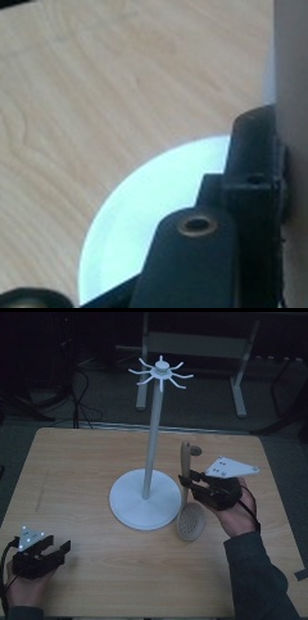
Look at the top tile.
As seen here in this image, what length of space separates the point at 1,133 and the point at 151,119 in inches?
4.46

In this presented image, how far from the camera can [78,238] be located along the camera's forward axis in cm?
34.0

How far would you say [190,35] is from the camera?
19.81 inches

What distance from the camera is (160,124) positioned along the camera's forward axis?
0.41m

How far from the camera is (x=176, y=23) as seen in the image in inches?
20.49

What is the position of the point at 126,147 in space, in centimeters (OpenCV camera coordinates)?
(-1.9, -0.6, 39.6)

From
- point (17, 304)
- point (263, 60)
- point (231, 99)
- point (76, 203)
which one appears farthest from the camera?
point (263, 60)

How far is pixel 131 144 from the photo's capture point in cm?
39.7

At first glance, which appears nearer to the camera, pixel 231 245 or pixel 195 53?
pixel 231 245

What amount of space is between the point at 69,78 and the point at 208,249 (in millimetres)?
409

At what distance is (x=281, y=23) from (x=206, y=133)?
0.33m

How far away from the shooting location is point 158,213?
33.4 cm

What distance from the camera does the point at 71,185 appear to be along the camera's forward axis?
1.222 ft

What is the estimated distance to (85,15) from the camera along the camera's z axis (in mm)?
537

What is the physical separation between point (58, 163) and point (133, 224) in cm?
9.0

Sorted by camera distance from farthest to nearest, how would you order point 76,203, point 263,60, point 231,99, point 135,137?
point 263,60
point 231,99
point 135,137
point 76,203

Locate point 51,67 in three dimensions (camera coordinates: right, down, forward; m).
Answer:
(-0.089, -0.079, 0.474)

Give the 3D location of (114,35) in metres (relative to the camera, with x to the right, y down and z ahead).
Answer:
(-0.036, -0.118, 0.507)

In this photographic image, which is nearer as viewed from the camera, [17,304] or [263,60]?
[17,304]

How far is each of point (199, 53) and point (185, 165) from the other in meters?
0.16

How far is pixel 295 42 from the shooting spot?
70mm

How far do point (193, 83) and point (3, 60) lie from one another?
172 millimetres

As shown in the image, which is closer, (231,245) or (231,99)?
(231,245)
